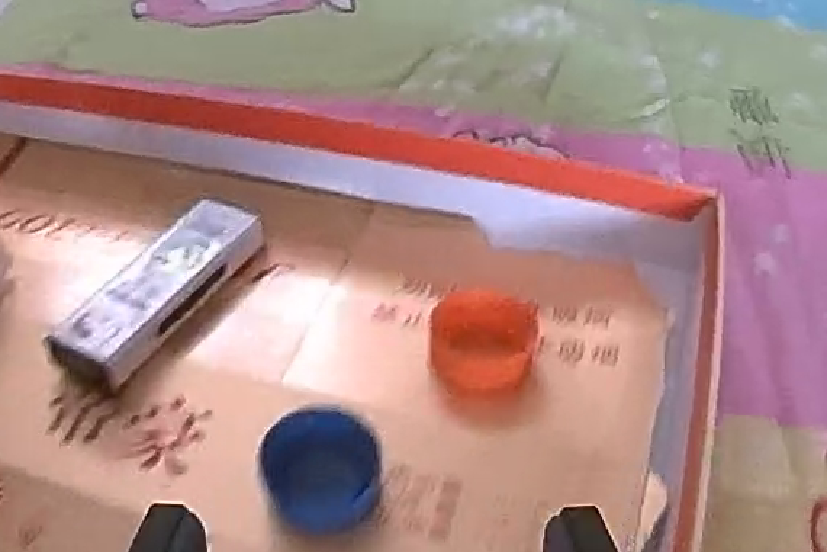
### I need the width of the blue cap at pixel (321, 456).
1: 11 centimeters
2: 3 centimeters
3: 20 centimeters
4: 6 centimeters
2

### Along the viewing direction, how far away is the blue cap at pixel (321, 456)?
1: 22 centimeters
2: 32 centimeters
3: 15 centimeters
1

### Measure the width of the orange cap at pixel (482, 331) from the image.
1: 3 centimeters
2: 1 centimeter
1

